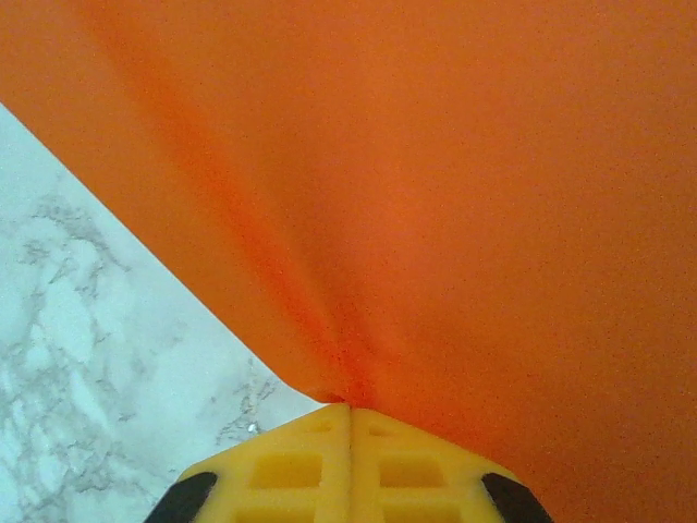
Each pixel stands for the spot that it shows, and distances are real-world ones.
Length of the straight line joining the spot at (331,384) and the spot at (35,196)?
I'd say 8.7 inches.
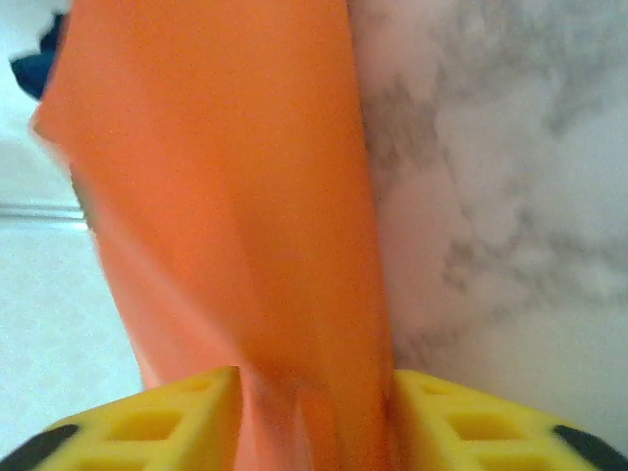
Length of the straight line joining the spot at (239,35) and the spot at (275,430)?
I'd say 4.2 inches.
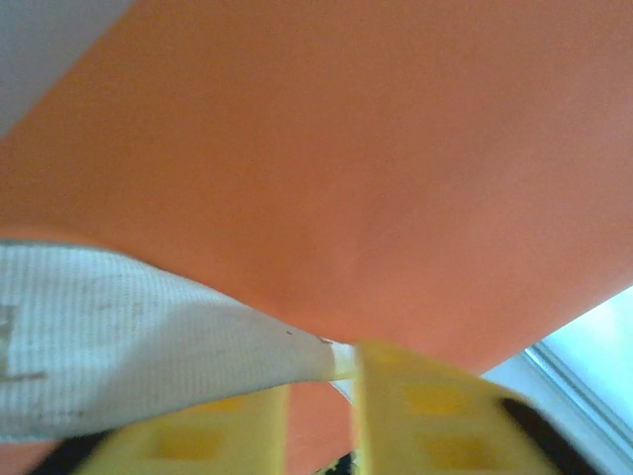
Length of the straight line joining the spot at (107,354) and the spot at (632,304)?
I'd say 23.7 inches.
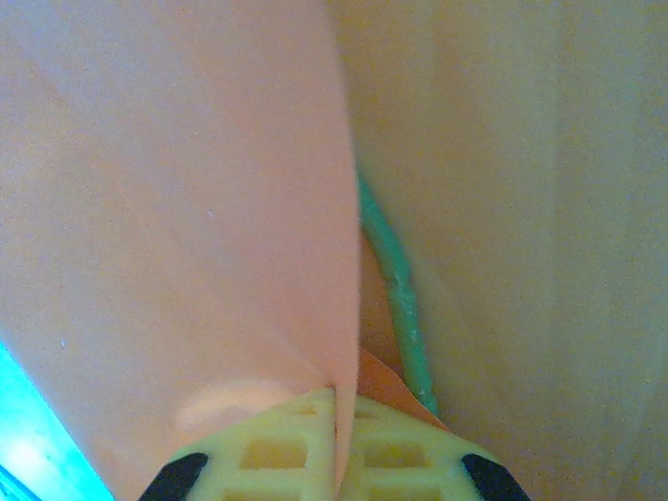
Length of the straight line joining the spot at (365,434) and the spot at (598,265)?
I'd say 1.8 inches.
